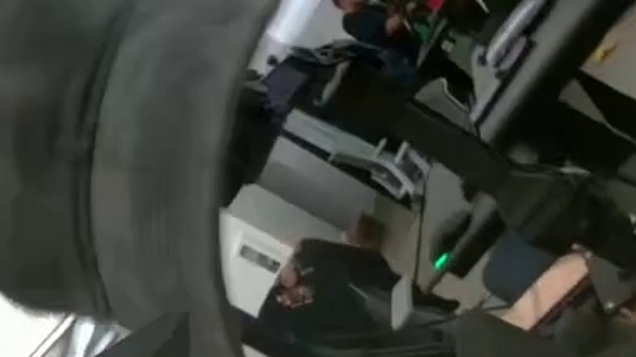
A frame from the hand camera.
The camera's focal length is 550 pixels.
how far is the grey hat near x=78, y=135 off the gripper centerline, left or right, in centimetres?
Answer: Left 9.4 centimetres
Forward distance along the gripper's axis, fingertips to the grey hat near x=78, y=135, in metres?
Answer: About 0.136 metres
